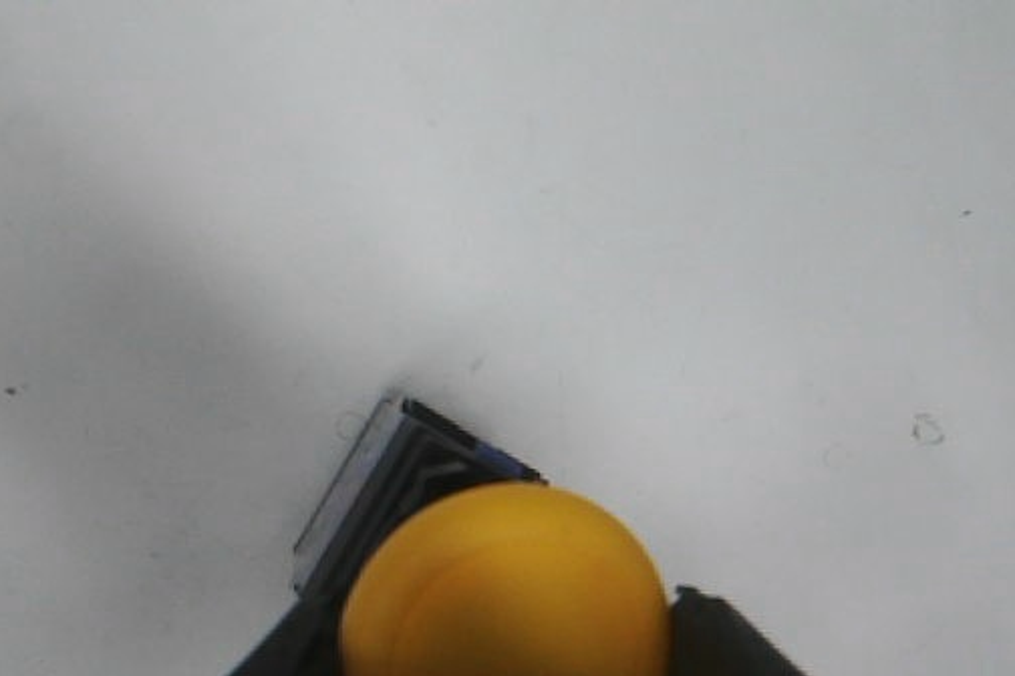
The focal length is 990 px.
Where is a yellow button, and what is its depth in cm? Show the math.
Pixel: (504, 622)
Edge pixels: (343, 650), (667, 650)
Apparent size = 667 - 343 = 324 px
Actual size ≈ 3.9 cm
Distance from the camera = focal length · actual size / apparent size = 990 · 3.9 / 324 = 11.9 cm
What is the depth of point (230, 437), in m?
0.173
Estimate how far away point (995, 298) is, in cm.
21.8
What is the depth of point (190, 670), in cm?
17.8
